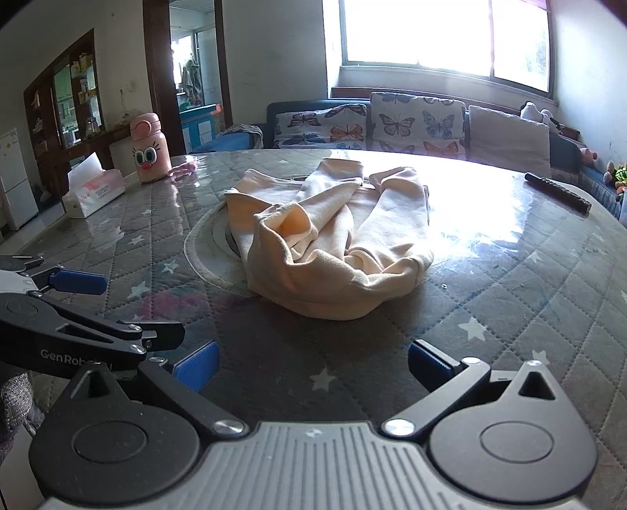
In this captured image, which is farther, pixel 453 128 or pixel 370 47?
pixel 370 47

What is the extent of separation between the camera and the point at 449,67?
1864 millimetres

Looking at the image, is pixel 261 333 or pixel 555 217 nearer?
pixel 261 333

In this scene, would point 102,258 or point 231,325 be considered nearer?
point 231,325

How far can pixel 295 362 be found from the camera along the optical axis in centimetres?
19.7

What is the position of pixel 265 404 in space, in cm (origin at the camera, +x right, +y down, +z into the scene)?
(-3.1, 8.7, 17.1)

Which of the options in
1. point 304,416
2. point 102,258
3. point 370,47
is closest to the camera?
point 304,416

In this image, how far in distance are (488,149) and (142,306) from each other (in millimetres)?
1724

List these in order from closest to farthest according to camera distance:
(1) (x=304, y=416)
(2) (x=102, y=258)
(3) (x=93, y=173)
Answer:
(1) (x=304, y=416), (2) (x=102, y=258), (3) (x=93, y=173)

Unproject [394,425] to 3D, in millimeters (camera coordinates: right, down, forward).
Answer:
(18, 35, 57)

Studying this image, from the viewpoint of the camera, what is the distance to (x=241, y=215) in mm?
315

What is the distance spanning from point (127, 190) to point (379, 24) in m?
2.362

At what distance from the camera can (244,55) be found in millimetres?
1649

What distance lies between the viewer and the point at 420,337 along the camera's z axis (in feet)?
0.686

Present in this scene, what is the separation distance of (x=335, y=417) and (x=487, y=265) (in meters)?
0.231

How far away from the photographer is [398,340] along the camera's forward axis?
208 mm

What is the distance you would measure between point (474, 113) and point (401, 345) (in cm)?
165.3

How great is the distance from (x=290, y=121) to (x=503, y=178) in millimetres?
1425

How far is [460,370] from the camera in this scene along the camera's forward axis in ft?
0.275

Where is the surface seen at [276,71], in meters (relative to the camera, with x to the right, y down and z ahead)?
(-0.256, -1.371, 1.656)

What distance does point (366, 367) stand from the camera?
0.630ft

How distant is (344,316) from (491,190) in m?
0.429

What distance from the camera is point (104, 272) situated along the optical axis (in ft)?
0.958
